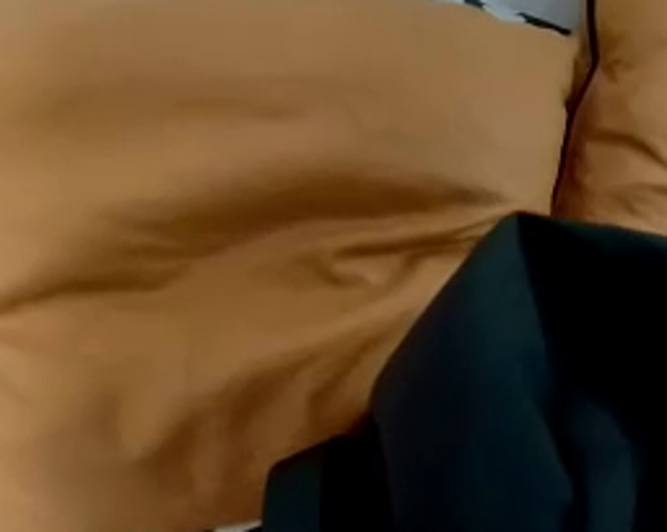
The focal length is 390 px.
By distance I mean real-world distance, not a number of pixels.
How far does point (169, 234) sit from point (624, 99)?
351mm

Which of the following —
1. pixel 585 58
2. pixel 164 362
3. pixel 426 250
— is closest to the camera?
pixel 164 362

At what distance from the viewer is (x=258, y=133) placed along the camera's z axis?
0.228 m

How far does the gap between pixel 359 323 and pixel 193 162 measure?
123mm

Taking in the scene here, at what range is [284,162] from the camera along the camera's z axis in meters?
0.231

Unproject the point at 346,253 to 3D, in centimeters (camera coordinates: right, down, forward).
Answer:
(0.7, -0.8, 24.4)

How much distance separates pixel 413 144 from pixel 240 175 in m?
0.100

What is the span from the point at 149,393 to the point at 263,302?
0.250 ft

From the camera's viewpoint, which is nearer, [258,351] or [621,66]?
[258,351]

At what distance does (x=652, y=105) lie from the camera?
270mm

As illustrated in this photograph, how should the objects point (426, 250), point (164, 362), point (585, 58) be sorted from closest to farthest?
1. point (164, 362)
2. point (426, 250)
3. point (585, 58)

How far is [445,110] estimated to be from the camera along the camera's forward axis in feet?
0.824

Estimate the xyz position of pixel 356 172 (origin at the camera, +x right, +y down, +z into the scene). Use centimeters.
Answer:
(1.2, -5.3, 23.9)

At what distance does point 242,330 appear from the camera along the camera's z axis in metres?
0.222

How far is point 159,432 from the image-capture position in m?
0.202

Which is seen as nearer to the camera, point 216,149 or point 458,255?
point 216,149

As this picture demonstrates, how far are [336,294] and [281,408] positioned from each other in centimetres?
7.2

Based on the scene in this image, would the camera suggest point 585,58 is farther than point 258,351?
Yes

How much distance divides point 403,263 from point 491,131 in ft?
0.361

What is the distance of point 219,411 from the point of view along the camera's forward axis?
0.682ft

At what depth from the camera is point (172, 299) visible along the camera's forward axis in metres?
0.226

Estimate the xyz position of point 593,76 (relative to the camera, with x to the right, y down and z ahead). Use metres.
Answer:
(0.213, -0.192, 0.314)

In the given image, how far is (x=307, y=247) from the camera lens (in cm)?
24.1
